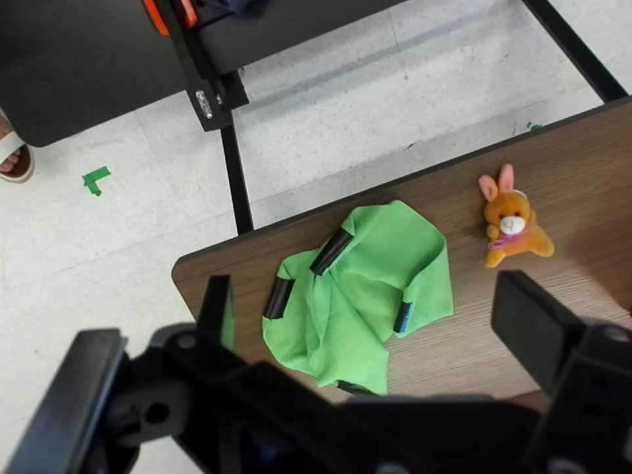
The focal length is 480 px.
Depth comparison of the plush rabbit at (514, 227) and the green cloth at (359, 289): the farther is the green cloth.
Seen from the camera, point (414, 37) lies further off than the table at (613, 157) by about 0.638m.
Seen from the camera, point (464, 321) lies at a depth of 0.512m.
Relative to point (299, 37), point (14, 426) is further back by 1.231m.
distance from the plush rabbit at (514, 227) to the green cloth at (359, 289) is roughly 0.154m
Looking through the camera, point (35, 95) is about 0.372m away.
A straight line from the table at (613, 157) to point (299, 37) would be 0.294m long.
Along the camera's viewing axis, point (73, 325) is 1.420m out.
